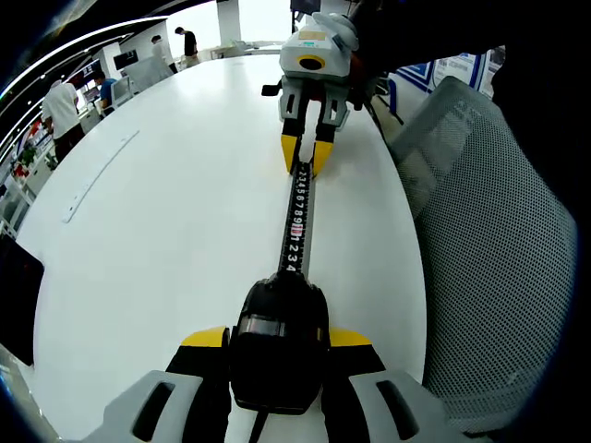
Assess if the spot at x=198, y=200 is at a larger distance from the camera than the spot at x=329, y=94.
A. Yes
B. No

A

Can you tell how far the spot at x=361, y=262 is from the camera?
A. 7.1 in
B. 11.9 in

A

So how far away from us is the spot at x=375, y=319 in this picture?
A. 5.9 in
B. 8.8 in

A

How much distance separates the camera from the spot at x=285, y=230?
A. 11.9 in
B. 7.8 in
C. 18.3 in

B

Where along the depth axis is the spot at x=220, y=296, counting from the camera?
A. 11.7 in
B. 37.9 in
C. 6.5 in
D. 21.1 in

C

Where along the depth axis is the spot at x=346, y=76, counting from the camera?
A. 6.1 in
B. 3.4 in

A

